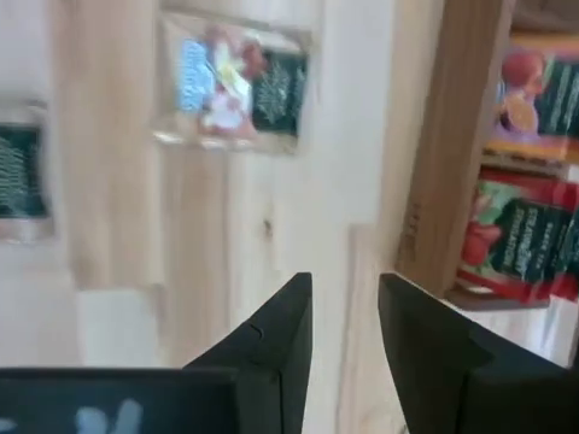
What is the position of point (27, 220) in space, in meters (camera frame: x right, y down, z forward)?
(-0.123, 0.001, 0.189)

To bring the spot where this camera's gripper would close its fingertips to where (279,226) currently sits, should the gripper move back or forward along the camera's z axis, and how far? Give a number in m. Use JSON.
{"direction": "forward", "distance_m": 0.124}

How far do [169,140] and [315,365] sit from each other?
171 millimetres

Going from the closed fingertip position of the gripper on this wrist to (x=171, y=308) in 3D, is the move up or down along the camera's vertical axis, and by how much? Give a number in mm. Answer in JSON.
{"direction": "down", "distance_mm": 32}

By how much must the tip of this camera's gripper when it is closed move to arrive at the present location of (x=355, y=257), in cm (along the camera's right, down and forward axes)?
(2.7, 0.7, 14.5)

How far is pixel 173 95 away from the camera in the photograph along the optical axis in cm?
19.7

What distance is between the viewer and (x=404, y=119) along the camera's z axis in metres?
0.242

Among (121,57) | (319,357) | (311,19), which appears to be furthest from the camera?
(319,357)

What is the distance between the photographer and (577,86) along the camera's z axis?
0.206m

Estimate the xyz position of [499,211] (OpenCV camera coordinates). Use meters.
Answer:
(0.117, -0.003, 0.211)

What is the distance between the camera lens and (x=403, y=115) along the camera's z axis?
0.791 ft

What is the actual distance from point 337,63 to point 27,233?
181mm

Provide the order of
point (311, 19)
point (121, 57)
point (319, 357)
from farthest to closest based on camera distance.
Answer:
point (319, 357) > point (311, 19) > point (121, 57)

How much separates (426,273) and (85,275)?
19.1 centimetres

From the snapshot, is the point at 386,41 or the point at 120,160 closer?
the point at 120,160

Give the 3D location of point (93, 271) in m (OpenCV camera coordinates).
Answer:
(-0.101, 0.028, 0.207)

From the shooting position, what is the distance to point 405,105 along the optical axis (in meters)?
0.240

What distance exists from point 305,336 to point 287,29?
0.177 meters

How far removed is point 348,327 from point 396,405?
3.41 inches

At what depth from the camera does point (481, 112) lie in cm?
20.2

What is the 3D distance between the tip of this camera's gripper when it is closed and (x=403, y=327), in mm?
27

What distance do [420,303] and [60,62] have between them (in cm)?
18.8

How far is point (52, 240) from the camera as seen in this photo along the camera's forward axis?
0.647 ft

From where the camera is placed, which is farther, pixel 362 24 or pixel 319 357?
pixel 319 357

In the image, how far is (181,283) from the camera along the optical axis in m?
0.222

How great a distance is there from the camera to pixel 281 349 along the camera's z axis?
64mm
